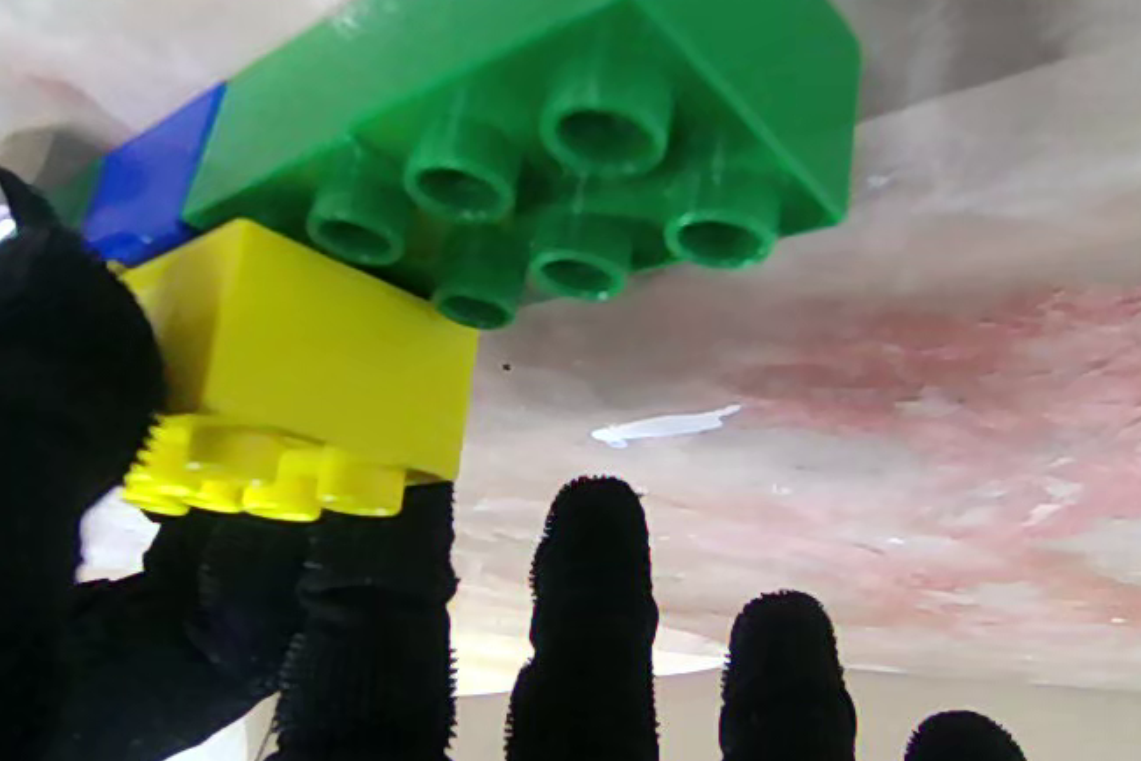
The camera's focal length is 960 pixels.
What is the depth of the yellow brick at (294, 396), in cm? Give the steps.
Real size ≈ 2.9 cm
Endpoints: (288, 518), (303, 246)
Apparent size = √((303 - 288)² + (518 - 246)²) = 272 px
Distance = focal length · real size / apparent size = 960 · 2.9 / 272 = 10.2 cm
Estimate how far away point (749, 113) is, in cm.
7.4
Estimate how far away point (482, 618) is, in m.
0.531
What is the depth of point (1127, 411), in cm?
15.4
